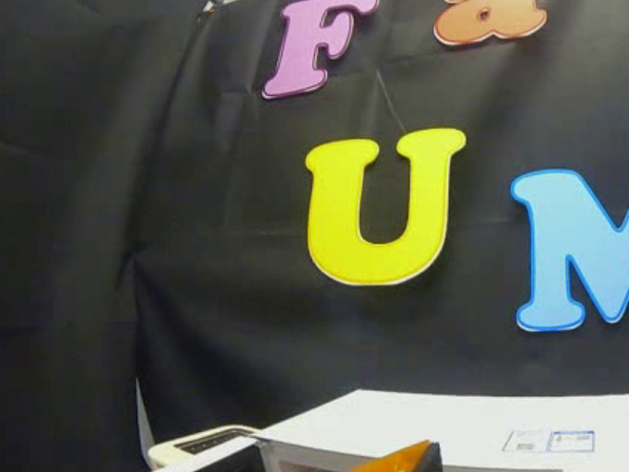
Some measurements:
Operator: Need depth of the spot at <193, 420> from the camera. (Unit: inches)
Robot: about 40.1 in
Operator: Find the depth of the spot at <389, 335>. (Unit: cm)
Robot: about 80.4 cm
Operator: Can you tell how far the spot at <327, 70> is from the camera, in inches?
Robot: about 39.6 in
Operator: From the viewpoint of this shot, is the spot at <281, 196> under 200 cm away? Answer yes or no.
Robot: yes
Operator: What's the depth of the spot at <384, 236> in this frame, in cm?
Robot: about 84.4 cm
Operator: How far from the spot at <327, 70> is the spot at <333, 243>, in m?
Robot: about 0.438 m
